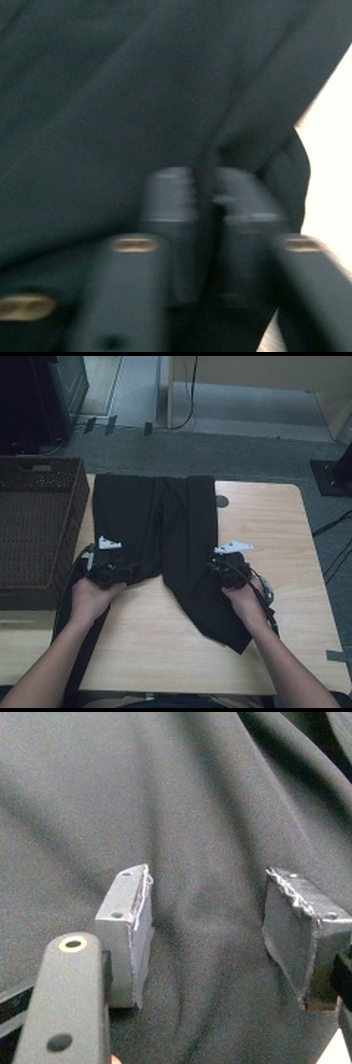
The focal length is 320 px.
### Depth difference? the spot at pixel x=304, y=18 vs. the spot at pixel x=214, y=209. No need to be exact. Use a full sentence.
The spot at pixel x=304, y=18 is more remote from the camera than the spot at pixel x=214, y=209 by 6 cm.

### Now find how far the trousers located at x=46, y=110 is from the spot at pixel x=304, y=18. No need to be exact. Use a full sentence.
The Euclidean distance from the spot at pixel x=304, y=18 to the trousers located at x=46, y=110 measures 13 cm.

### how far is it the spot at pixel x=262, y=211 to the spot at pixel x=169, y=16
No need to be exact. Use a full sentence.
Taking depth into account, the spot at pixel x=262, y=211 and the spot at pixel x=169, y=16 are 11 cm apart.

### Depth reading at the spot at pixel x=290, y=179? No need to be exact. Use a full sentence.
The spot at pixel x=290, y=179 is at a depth of 11 cm.

